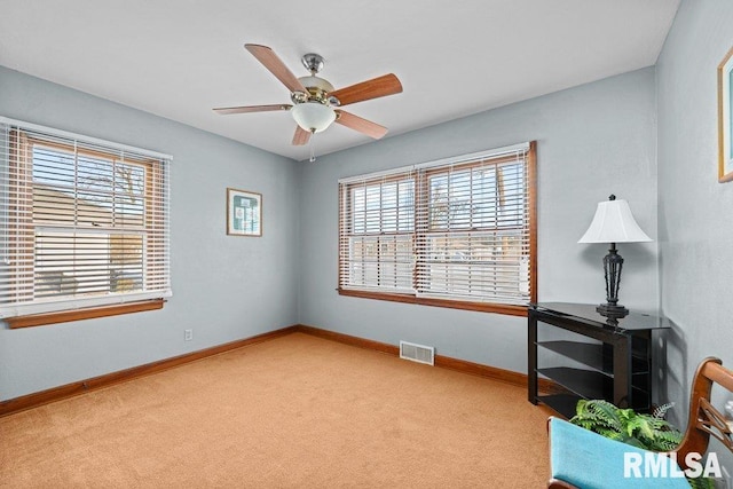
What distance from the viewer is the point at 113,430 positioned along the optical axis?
226 cm

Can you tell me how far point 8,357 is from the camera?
250 centimetres

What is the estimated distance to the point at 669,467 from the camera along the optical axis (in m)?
1.21

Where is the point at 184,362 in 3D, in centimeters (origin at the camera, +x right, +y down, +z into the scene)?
(-191, 124, 357)

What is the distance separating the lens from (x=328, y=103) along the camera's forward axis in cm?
221

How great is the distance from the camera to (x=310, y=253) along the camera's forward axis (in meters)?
4.81

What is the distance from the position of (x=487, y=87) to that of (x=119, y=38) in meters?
2.63

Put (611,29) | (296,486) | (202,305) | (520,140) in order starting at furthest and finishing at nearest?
(202,305), (520,140), (611,29), (296,486)

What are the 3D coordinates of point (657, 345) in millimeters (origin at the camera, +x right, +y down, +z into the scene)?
(1984, 686, 2305)

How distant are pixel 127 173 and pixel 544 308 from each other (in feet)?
12.5

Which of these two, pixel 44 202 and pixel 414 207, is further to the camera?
pixel 414 207

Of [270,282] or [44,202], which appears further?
[270,282]

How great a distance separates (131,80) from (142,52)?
0.52m

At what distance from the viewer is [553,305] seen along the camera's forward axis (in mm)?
2621

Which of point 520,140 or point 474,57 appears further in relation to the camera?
point 520,140

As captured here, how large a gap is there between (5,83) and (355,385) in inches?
141

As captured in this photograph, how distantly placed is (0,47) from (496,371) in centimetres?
447

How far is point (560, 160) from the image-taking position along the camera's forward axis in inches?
112

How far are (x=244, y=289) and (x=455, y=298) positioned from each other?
254cm

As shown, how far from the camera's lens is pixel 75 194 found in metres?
2.83

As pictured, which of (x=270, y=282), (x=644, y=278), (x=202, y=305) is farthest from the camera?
(x=270, y=282)

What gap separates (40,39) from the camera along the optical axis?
2.15 m

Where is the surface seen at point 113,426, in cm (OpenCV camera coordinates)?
(-172, 124, 231)
